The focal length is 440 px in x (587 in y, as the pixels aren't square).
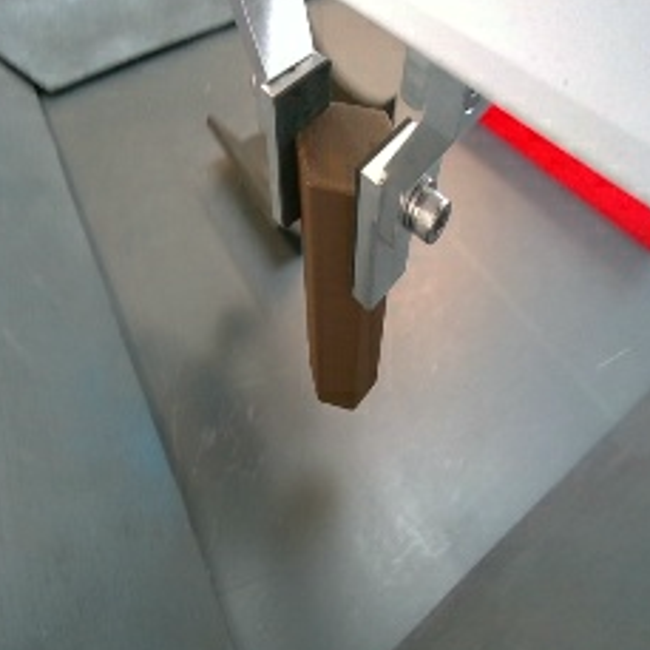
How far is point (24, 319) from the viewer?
0.26 meters

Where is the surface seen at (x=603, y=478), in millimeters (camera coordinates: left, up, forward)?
(-152, -63, 243)

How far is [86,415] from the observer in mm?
241

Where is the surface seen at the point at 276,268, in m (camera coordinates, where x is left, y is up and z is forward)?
(0.038, 0.033, 0.346)

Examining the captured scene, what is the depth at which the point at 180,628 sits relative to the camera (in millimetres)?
203

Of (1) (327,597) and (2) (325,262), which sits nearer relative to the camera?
(2) (325,262)

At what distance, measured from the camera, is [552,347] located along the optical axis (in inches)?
12.26

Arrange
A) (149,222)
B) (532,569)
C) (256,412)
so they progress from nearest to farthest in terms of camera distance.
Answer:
(532,569) → (256,412) → (149,222)

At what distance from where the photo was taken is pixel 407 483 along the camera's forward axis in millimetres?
266

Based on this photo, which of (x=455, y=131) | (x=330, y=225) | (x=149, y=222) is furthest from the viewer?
(x=149, y=222)

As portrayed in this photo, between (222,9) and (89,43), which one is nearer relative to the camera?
(89,43)

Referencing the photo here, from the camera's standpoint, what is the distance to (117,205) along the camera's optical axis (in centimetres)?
38.1

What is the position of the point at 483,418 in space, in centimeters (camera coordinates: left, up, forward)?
(-10.2, -4.5, 28.6)

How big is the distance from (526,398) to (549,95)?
0.837 feet

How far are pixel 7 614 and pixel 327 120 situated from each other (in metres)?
0.18

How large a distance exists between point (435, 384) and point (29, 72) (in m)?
0.47

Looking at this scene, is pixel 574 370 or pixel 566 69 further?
pixel 574 370

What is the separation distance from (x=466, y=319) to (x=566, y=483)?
105 mm

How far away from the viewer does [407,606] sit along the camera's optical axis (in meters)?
0.24

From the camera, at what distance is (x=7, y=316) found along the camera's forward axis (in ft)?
0.81

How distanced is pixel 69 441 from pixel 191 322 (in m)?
0.11

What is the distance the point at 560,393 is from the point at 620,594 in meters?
0.12

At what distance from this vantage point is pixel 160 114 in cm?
44.2
